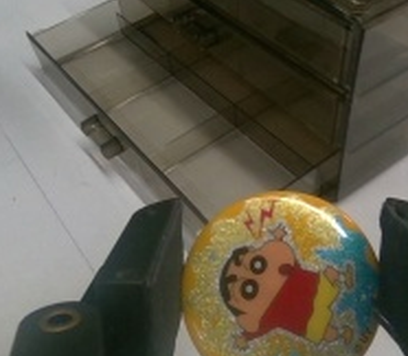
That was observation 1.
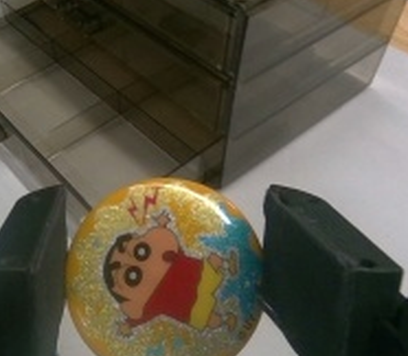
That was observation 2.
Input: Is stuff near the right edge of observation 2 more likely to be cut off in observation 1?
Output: yes
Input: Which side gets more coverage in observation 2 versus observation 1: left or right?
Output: right
